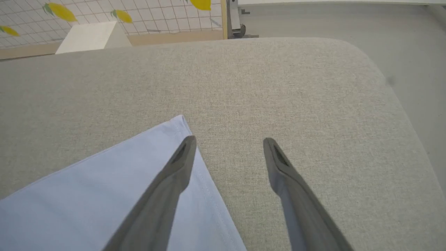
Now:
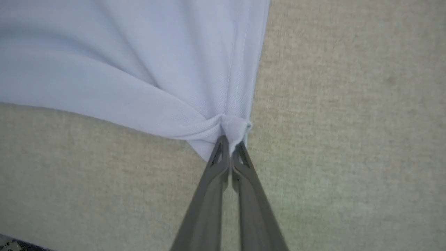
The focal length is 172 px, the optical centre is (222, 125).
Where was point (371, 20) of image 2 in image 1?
[273, 227]
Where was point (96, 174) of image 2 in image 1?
out of view
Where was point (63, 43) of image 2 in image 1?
out of view
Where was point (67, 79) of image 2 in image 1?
out of view
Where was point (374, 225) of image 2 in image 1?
out of view
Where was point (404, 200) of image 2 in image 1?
out of view
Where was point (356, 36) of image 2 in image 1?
[265, 242]
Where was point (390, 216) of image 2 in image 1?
out of view
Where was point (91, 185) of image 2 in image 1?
out of view
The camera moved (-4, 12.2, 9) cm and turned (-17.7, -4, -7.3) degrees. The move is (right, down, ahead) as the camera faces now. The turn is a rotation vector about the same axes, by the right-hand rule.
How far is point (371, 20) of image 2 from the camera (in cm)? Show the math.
Same point in image 1: (273, 227)
Lens distortion: too large to triangulate
Depth by eye ~ 10.6 cm
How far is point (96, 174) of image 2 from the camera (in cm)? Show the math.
Same point in image 1: out of view, so can't triangulate
Depth by eye ~ 11.2 cm
